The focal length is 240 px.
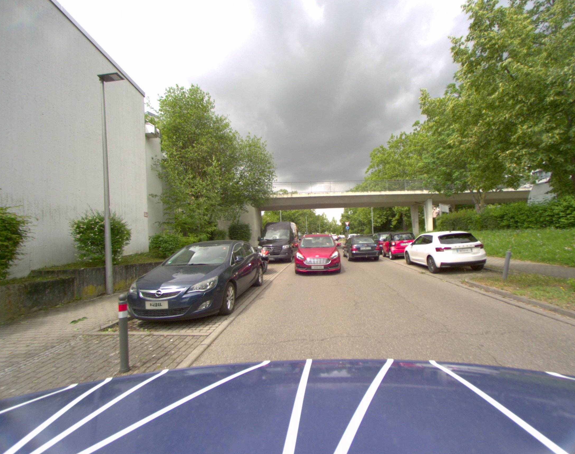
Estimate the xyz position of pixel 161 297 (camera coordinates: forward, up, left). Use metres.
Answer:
(4.16, -1.18, 2.06)

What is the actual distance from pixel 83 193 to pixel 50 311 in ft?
13.4

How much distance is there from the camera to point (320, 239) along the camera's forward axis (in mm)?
11297

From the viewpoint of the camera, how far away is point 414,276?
28.0 feet

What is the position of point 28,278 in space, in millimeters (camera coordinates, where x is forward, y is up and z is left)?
(6545, -1306, 6329)

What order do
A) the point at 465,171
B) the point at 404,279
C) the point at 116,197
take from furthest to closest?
the point at 465,171 → the point at 116,197 → the point at 404,279

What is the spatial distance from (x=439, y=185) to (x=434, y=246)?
42.9 feet

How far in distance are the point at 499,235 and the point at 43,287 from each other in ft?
59.3

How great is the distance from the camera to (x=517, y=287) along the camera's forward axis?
5.43 m

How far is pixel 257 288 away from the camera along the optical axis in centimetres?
720

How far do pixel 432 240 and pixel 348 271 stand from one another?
3.69 metres

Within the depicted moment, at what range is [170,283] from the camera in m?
4.49

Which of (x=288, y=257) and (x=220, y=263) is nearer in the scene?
(x=220, y=263)

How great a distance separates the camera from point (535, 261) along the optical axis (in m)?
8.02

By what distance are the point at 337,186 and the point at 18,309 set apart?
22601 mm

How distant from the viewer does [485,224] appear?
14.2 m

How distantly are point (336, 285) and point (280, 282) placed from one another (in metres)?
2.15

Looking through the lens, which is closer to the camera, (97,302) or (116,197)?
(97,302)

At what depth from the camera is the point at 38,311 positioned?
221 inches

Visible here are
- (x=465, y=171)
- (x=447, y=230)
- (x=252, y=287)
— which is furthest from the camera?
(x=447, y=230)

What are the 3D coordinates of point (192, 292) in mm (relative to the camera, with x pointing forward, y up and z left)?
(4229, -1119, 1584)

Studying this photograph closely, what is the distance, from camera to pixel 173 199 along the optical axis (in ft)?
54.3
